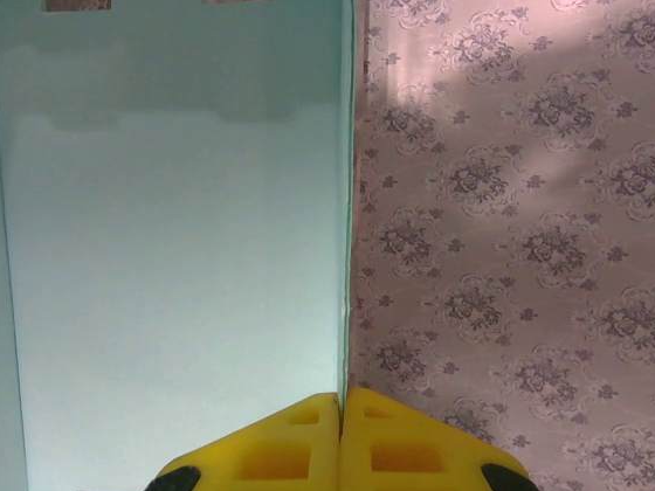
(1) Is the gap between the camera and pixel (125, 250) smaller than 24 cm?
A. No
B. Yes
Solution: B
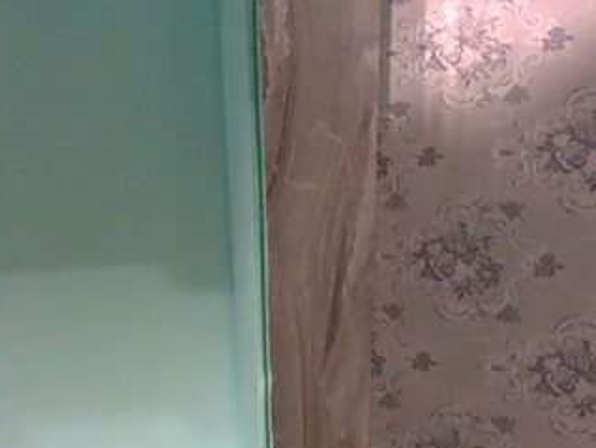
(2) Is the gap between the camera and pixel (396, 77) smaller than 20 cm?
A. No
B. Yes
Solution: A
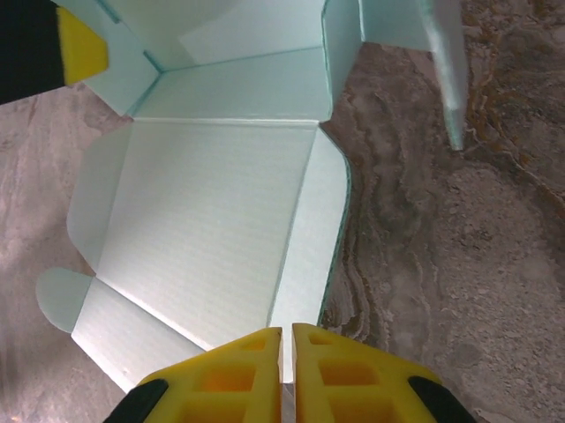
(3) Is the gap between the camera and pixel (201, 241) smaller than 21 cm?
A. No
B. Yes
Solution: B
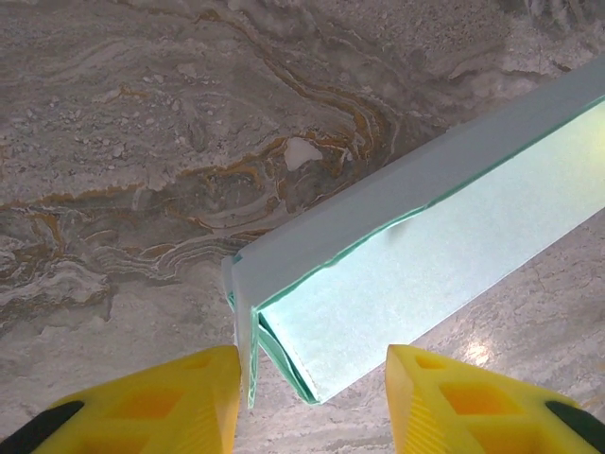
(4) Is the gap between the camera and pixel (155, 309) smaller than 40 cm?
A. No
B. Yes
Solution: B
